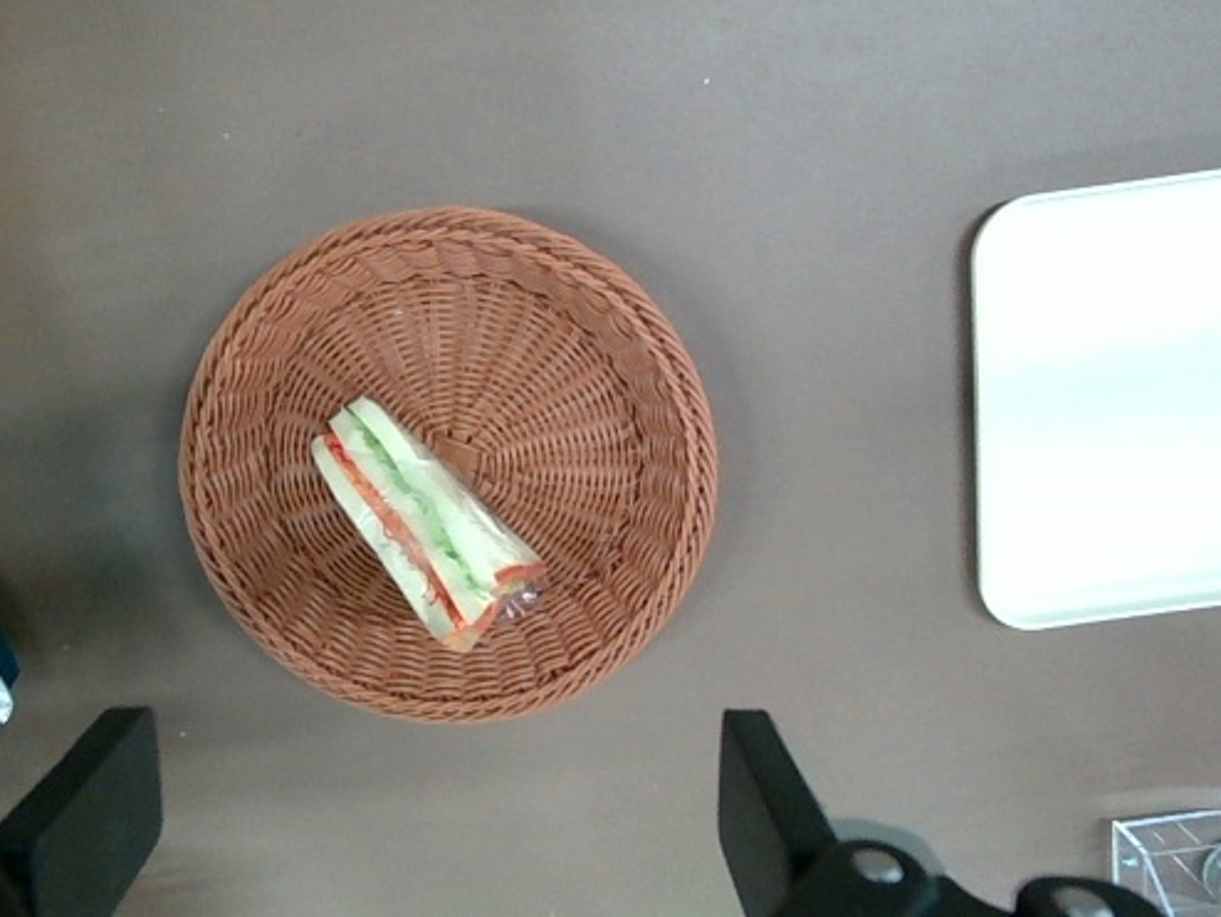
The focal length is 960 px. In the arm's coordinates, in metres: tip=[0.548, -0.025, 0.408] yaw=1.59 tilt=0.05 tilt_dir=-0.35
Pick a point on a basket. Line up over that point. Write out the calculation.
Basket: pixel (507, 342)
Where the gripper would land: (505, 362)
Offset right in the picture: about 0.001 m
Offset up in the picture: about 0.011 m
Picture right, in the arm's axes = (cos(yaw), sin(yaw)) = (cos(1.59), sin(1.59)) = (-0.019, 1.000)
Picture up, in the arm's axes = (-sin(yaw), cos(yaw)) = (-1.000, -0.019)
Move = offset right * picture right + offset up * picture up = 0.001 * (-0.019, 1.000) + 0.011 * (-1.000, -0.019) = (-0.011, 0.001) m
Target = tip + move = (0.548, -0.025) + (-0.011, 0.001) = (0.537, -0.024) m
Distance to move = sqrt((-0.011)^2 + 0.001^2) = 0.011 m
Lined up to begin with (within 0.02 m)? 0.011 < 0.02, so yes
